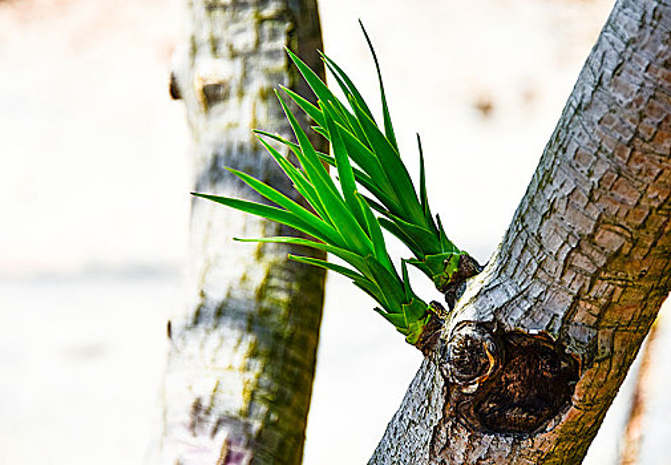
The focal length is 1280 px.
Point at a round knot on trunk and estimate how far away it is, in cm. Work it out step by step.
Position in the image: (472, 355)
Endpoints: (467, 391), (477, 323)
Span in the image = sqrt((477 - 467)^2 + (391 - 323)^2) = 69 px
Physical span: about 5.3 cm
Distance = focal length * physical span / span in the image = 1280 * 5.3 / 69 = 98.3 cm
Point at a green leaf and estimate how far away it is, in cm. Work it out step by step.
Position in the image: (328, 191)
Endpoints: (278, 94), (363, 253)
Span in the image = sqrt((363 - 278)^2 + (253 - 94)^2) = 180 px
Physical span: about 14.7 cm
Distance = focal length * physical span / span in the image = 1280 * 14.7 / 180 = 104.5 cm
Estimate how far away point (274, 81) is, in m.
1.421
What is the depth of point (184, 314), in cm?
139.2
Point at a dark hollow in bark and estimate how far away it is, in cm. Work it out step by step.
Position in the image: (508, 379)
Endpoints: (447, 364), (572, 395)
Span in the image = sqrt((572 - 447)^2 + (395 - 364)^2) = 129 px
Physical span: about 10.0 cm
Distance = focal length * physical span / span in the image = 1280 * 10.0 / 129 = 99.2 cm
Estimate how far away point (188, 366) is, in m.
1.349
